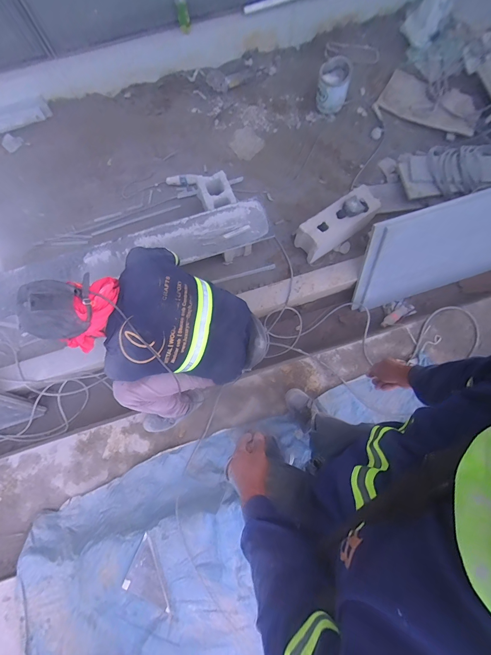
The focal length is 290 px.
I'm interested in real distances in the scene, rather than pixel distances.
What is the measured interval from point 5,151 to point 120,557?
7.052 feet

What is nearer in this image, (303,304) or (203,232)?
(203,232)

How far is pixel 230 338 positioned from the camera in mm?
1085

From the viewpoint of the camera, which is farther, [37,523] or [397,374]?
[37,523]

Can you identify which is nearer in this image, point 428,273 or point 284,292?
point 284,292

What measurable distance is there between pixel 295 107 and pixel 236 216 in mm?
841

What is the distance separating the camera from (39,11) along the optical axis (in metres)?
1.38

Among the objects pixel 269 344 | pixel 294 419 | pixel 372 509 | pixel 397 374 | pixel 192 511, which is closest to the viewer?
pixel 372 509

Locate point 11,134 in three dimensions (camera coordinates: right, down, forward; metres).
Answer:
(-1.333, -1.099, 1.674)

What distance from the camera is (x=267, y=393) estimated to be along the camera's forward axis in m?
1.42

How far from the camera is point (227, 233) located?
132.7cm

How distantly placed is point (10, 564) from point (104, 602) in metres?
0.48

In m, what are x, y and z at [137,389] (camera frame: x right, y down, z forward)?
(-0.362, 0.209, 0.983)

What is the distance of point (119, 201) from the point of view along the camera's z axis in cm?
156.9

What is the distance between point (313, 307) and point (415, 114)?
1.33 meters

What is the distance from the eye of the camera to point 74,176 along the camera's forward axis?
1.57 meters

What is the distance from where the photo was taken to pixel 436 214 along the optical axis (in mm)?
1245

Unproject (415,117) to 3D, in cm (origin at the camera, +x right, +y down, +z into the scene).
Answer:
(101.8, -125.3, 175.3)

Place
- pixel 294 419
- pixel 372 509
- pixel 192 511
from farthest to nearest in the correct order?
1. pixel 294 419
2. pixel 192 511
3. pixel 372 509

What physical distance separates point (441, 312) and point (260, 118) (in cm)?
145.2

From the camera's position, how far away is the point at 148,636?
113.3cm

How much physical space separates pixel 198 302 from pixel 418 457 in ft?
2.51

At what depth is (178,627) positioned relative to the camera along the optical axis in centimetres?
113.2
